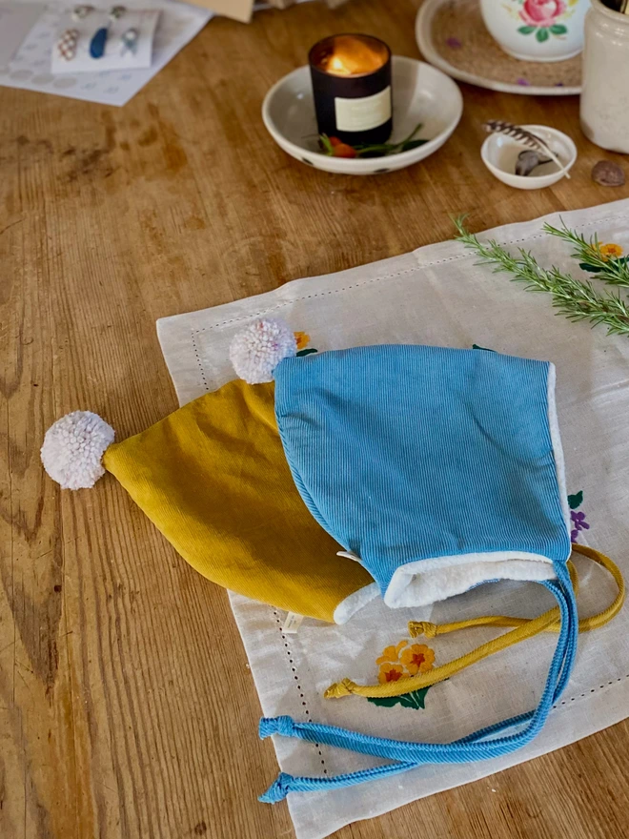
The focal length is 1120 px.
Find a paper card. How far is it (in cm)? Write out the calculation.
Position in the image: (111, 43)
Edge pixels: (52, 52), (154, 30)
Size in the image = sqrt((154 - 52)^2 + (52 - 30)^2) = 104 px
Real size ≈ 10.1 cm
Depth = focal length * real size / size in the image = 1120 * 10.1 / 104 = 108.8 cm
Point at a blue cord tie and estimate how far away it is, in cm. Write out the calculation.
Position in the image: (434, 752)
Edge pixels: (262, 798), (574, 658)
Size in the image = sqrt((574 - 262)^2 + (798 - 658)^2) = 342 px
Real size ≈ 20.3 cm
Depth = focal length * real size / size in the image = 1120 * 20.3 / 342 = 66.5 cm
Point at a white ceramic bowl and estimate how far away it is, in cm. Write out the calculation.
Position in the image: (407, 112)
Edge pixels: (266, 126), (462, 109)
Size in the image = sqrt((462 - 266)^2 + (126 - 109)^2) = 197 px
Real size ≈ 17.4 cm
Depth = focal length * real size / size in the image = 1120 * 17.4 / 197 = 98.9 cm
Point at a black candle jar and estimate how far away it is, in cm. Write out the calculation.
Position in the image: (353, 88)
Edge pixels: (342, 34), (362, 142)
Size in the image = sqrt((362 - 342)^2 + (142 - 34)^2) = 110 px
Real size ≈ 8.9 cm
Depth = focal length * real size / size in the image = 1120 * 8.9 / 110 = 90.6 cm
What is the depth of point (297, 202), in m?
0.940
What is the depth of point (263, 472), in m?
0.746
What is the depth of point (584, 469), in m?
0.761
